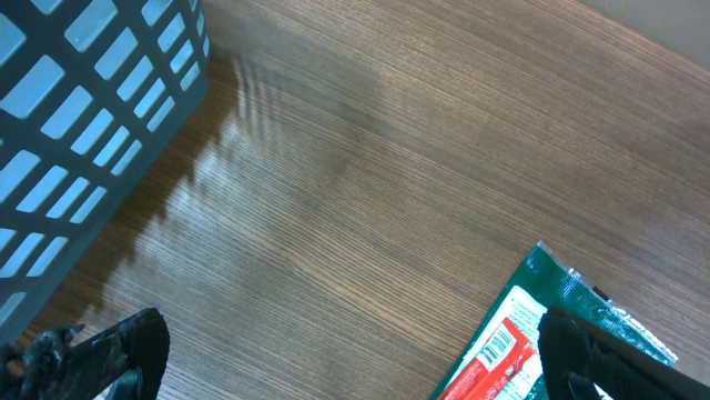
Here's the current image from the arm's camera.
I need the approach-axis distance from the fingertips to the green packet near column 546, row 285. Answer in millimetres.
162 mm
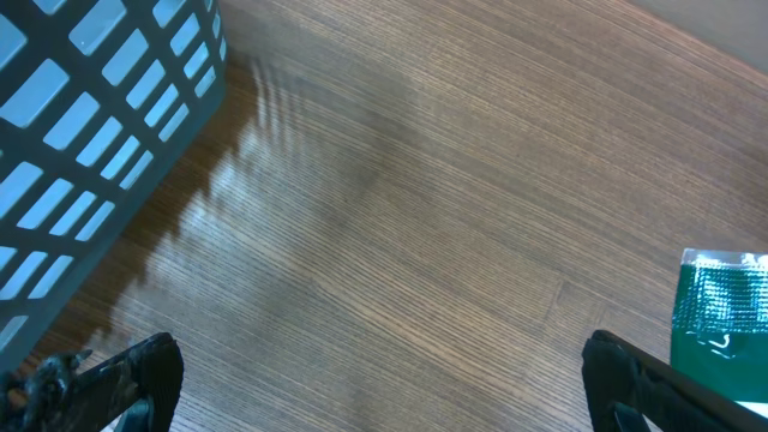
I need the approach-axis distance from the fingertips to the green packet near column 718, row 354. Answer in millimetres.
145 mm
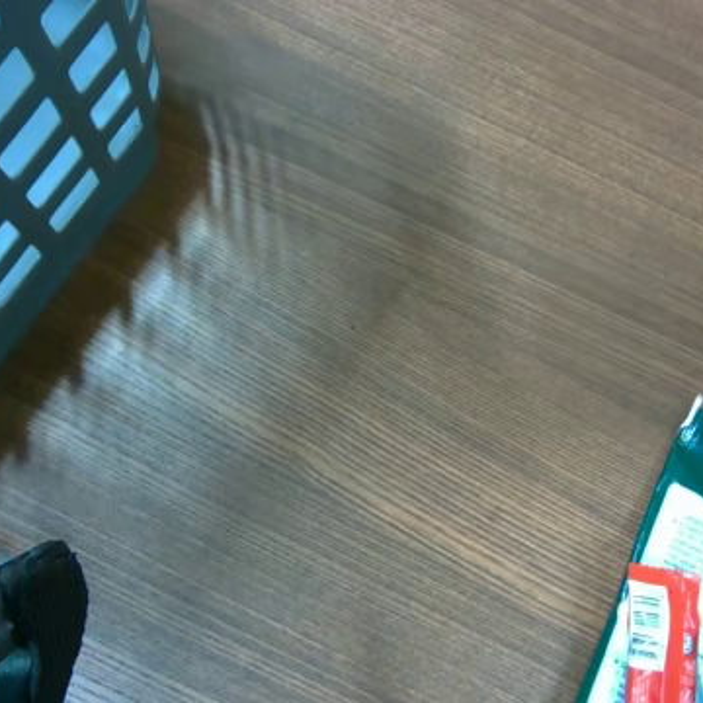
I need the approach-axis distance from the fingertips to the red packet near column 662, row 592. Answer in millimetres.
131 mm
